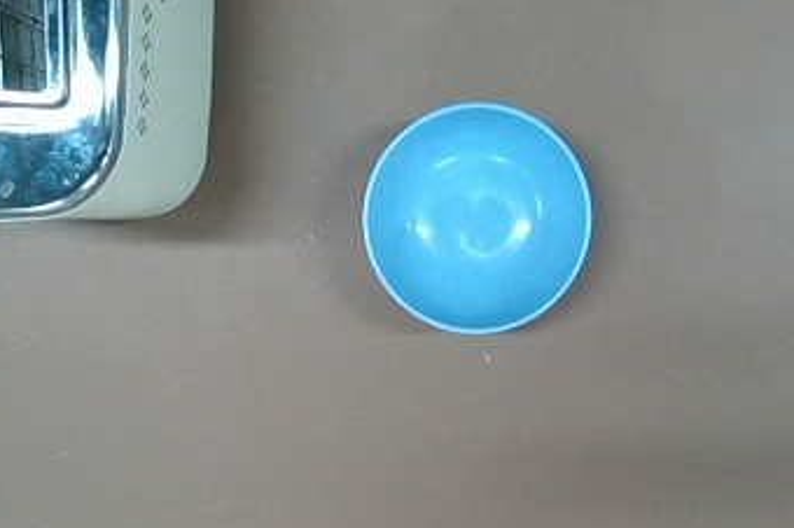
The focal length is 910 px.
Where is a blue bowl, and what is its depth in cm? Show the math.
Location: (477, 218)
Endpoints: (395, 300), (557, 138)
Size in the image = sqrt((557 - 395)**2 + (300 - 138)**2) = 229 px
Physical size ~ 13.6 cm
Depth = focal length * physical size / size in the image = 910 * 13.6 / 229 = 54.0 cm
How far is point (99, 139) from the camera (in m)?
0.415
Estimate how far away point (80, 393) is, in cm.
61.0
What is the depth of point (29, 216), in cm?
42.4
